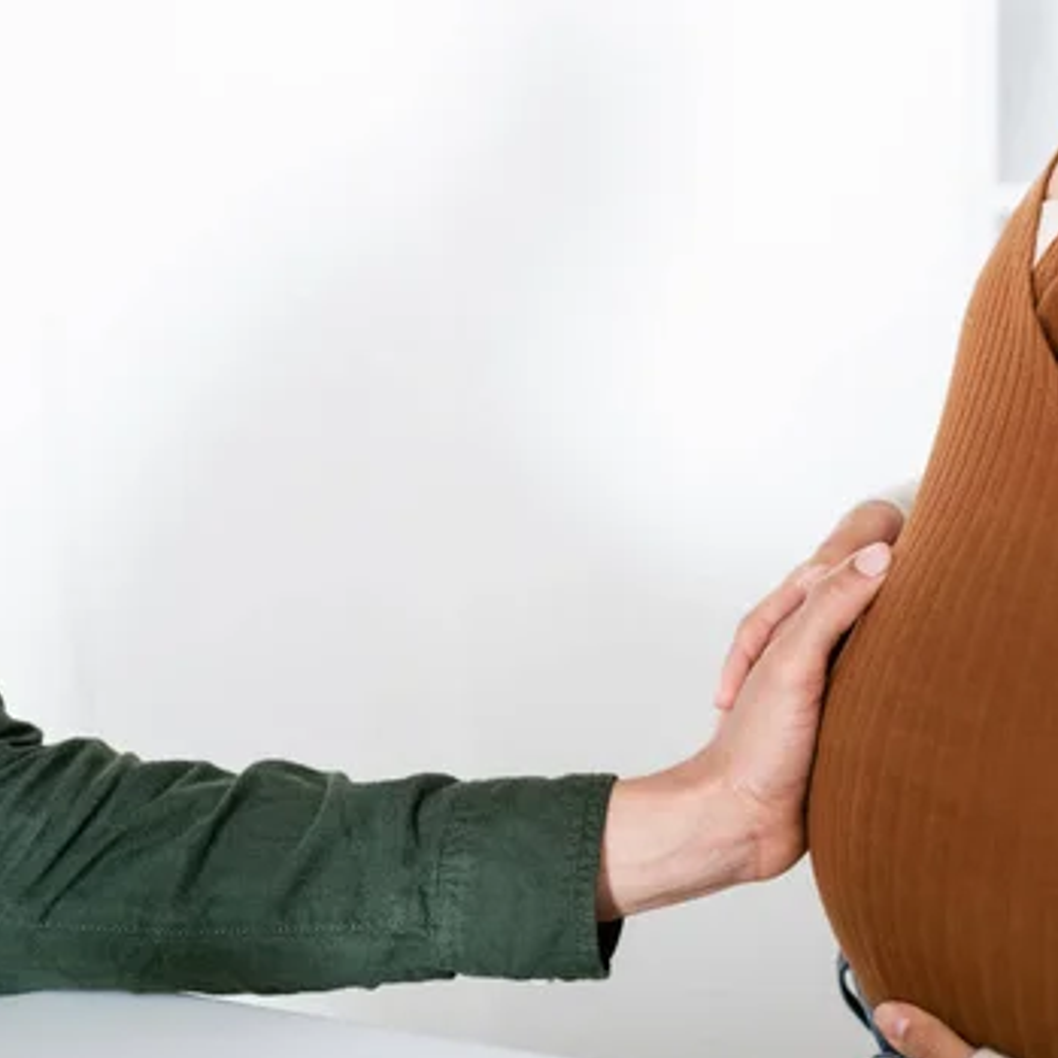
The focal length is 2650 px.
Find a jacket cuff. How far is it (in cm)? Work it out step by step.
Position in the image: (525, 880)
Endpoints: (513, 977), (535, 780)
Apparent size = sqrt((535 - 513)**2 + (977 - 780)**2) = 198 px
True size ~ 10.5 cm
Depth = focal length * true size / apparent size = 2650 * 10.5 / 198 = 140.5 cm
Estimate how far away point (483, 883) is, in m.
1.393
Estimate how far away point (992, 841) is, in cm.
131.8
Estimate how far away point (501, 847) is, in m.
1.399
